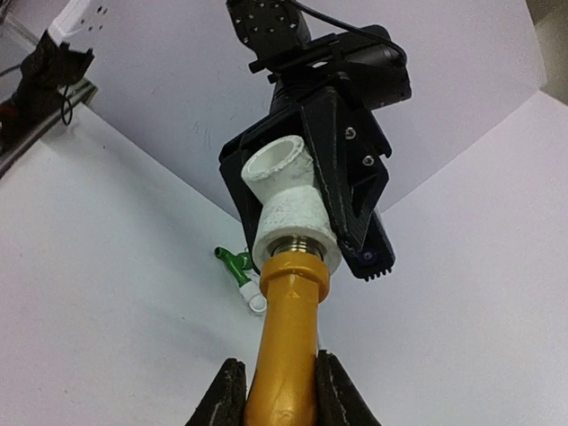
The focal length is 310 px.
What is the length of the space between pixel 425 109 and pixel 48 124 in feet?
2.592

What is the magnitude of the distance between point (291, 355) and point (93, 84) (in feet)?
2.196

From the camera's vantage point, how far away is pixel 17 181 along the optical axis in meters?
0.309

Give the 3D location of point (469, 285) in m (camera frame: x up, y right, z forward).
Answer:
(-0.154, 0.397, 0.570)

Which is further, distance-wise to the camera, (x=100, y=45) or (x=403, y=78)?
(x=100, y=45)

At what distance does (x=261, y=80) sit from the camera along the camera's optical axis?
58.4 cm

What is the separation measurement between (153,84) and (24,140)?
290 millimetres

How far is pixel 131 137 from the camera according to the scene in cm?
60.8

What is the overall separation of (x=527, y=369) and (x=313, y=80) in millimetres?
595

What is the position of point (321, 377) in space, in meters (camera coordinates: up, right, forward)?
(-0.047, 0.011, 0.079)

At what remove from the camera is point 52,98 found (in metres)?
0.379

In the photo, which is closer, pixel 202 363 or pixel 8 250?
pixel 8 250

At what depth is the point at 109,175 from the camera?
1.566ft

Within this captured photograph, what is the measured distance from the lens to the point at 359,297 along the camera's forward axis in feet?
2.454

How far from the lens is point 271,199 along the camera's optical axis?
13.3 cm

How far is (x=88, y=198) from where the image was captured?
1.346 ft

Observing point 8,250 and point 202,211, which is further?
point 202,211

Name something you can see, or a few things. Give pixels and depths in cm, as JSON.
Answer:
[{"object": "white pipe fitting", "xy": [287, 213], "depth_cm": 12.2}]
